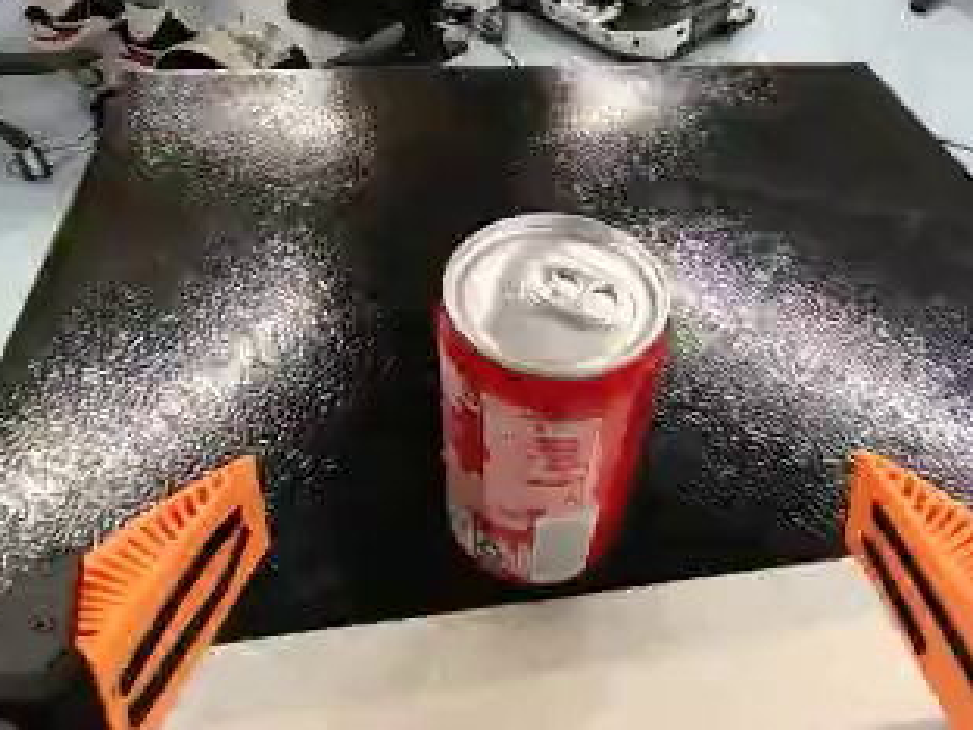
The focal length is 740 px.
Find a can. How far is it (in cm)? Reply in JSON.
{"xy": [559, 304], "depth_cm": 18.1}
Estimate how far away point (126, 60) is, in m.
1.87
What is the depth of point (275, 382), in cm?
27.5
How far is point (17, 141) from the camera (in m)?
1.56
